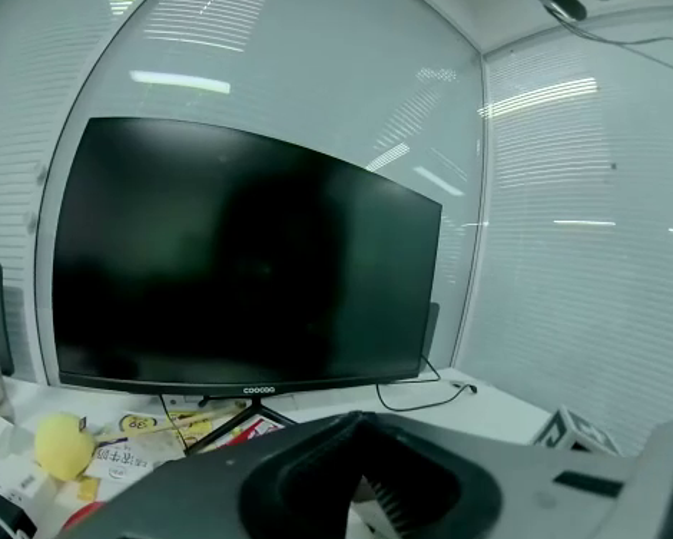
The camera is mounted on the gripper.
Q: Along the viewing direction, how far away is point (212, 427)?
A: ~28.3 cm
Q: What's the depth to point (519, 161)?
A: ~66.3 cm
Q: How much further away from here is point (358, 334) than point (194, 231)?
A: ~8.9 cm
Q: Find out if point (496, 384) is farther than 100 cm from the camera
Return a boolean.
A: False
Q: Range to point (304, 154)?
A: ~31.2 cm
Q: Say the depth of point (212, 141).
A: ~26.1 cm
